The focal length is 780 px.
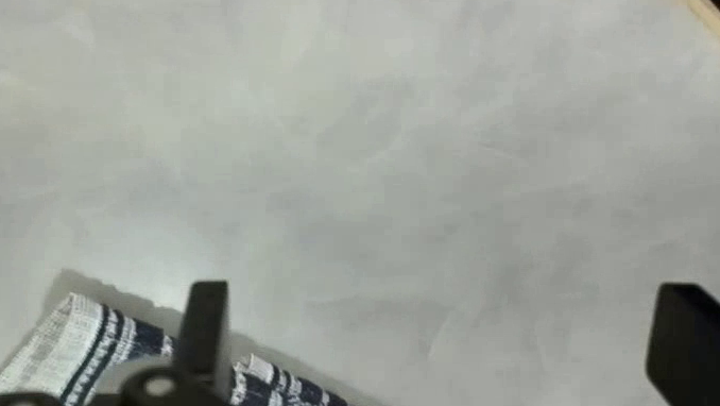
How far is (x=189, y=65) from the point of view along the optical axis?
1.034 feet

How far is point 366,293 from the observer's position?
386 millimetres

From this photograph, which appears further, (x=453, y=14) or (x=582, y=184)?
(x=582, y=184)

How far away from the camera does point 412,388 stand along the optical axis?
418 mm

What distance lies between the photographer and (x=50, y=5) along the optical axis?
0.288 metres

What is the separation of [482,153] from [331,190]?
7.8 cm

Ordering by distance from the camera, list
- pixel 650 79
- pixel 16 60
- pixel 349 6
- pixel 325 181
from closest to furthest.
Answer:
1. pixel 16 60
2. pixel 349 6
3. pixel 325 181
4. pixel 650 79

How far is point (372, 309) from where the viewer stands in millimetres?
390

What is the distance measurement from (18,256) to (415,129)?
184 mm

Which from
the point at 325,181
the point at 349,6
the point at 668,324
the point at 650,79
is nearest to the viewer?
the point at 668,324

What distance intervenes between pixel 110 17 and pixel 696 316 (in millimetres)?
237

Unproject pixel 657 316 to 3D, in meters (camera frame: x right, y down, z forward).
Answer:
(0.060, 0.023, 0.162)

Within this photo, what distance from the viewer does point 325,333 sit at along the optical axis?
385 millimetres

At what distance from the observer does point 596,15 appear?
0.380 m

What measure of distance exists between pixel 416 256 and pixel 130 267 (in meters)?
0.140

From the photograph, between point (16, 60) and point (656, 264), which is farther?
point (656, 264)

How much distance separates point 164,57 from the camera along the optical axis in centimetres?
31.0

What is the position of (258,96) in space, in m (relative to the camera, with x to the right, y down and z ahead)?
(-0.043, -0.045, 0.331)

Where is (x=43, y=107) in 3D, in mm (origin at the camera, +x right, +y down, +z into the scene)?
(-125, -37, 299)

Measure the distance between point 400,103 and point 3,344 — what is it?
20.5cm

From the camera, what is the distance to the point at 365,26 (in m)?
0.338

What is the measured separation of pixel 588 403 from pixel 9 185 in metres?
0.348

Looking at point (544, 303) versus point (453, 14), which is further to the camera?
point (544, 303)
